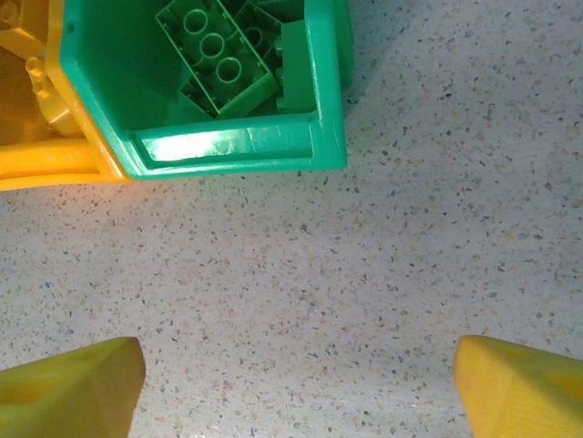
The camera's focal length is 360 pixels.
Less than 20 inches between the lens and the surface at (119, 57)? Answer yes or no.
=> Yes
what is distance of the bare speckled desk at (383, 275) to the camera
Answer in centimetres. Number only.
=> 18.4
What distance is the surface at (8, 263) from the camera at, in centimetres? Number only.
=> 26.2
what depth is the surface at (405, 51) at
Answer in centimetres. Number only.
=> 19.3
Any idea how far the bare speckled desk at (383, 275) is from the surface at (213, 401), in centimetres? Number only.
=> 12.1
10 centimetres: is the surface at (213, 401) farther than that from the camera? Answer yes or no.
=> Yes
